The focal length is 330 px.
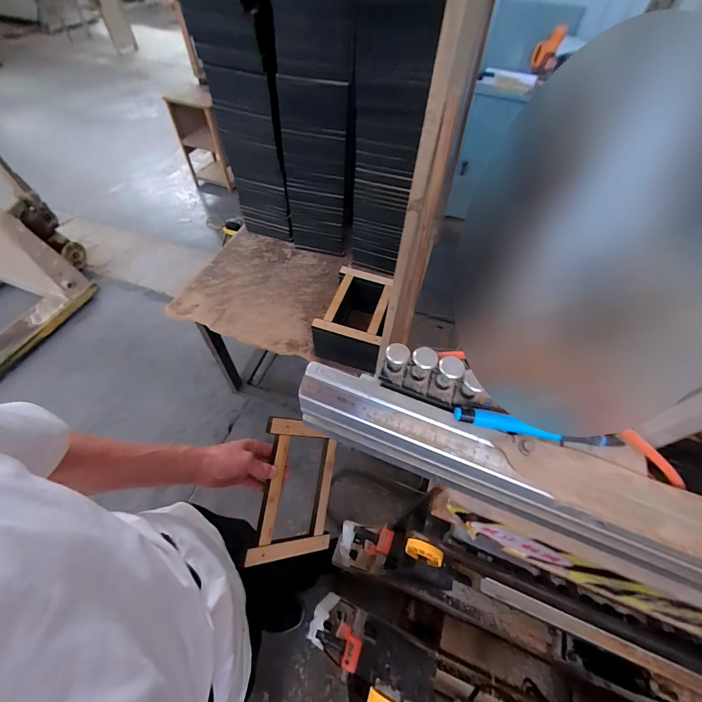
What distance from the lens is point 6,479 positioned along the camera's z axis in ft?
0.735

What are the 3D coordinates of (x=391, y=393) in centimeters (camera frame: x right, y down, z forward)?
(3.4, 3.5, 27.2)

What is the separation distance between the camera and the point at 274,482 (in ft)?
1.848

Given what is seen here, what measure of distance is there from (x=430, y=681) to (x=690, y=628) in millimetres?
296

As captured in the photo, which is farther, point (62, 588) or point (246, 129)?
point (246, 129)

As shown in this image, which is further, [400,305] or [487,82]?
[487,82]

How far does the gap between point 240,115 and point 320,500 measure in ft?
3.771

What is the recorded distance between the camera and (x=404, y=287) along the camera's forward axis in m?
0.648

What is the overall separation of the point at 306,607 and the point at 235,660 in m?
0.910

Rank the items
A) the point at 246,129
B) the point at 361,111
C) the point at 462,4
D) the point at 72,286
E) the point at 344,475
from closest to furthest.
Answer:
the point at 462,4 < the point at 361,111 < the point at 246,129 < the point at 344,475 < the point at 72,286

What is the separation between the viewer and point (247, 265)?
1224mm

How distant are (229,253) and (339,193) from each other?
0.491 metres

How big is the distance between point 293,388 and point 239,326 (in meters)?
0.745

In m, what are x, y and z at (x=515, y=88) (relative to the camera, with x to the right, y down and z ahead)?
(0.980, -1.567, 1.967)

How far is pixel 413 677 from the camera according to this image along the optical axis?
417 millimetres

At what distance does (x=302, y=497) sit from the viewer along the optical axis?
1.407 meters

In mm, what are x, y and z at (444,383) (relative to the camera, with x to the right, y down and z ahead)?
(75, 26, 266)

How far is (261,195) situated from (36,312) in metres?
1.927

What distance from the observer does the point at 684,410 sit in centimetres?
20.7

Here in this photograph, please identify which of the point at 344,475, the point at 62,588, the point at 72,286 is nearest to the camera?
the point at 62,588

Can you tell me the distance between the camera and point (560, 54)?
1.810 metres

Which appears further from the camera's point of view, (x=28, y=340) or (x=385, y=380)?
(x=28, y=340)

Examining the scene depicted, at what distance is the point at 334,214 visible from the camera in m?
1.165
